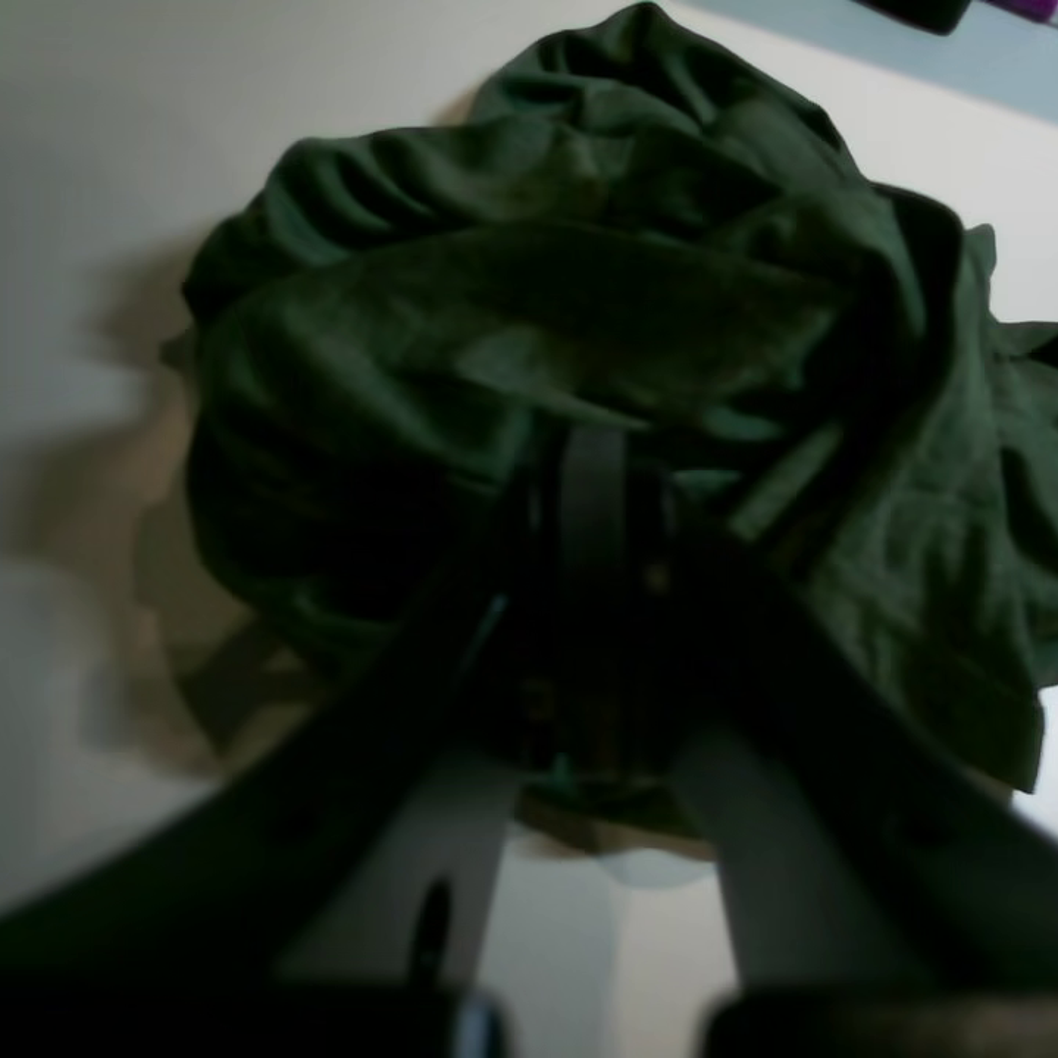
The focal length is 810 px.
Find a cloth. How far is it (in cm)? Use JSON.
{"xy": [625, 254], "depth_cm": 19.0}
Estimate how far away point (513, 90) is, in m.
0.329
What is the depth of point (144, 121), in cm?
29.4
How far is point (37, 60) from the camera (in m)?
0.297
